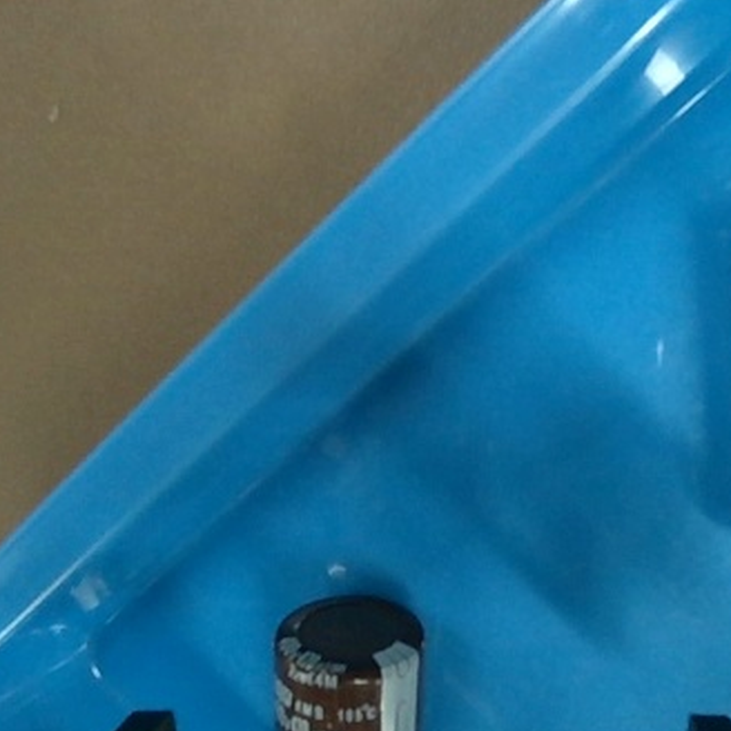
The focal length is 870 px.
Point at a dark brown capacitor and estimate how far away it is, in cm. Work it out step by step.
Location: (348, 649)
Endpoints: (279, 729), (417, 729)
Span in the image = 417 - 279 = 138 px
Real span: about 2.7 cm
Depth = focal length * real span / span in the image = 870 * 2.7 / 138 = 17.0 cm
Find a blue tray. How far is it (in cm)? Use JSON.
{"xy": [475, 413], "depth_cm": 16.8}
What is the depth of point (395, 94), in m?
0.153
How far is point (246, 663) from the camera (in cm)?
19.3
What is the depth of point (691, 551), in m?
0.173
